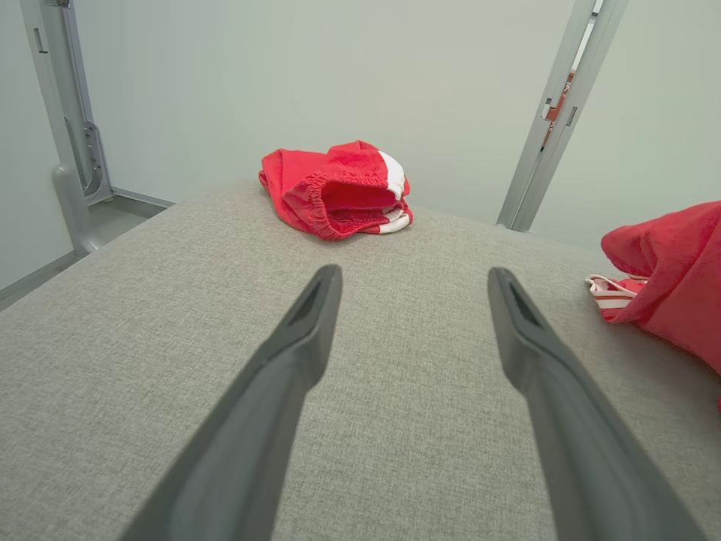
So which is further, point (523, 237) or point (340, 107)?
The more distant is point (340, 107).
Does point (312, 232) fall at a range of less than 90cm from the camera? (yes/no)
Yes
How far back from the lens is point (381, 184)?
35.3cm, roughly.
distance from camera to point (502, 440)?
21.0cm.
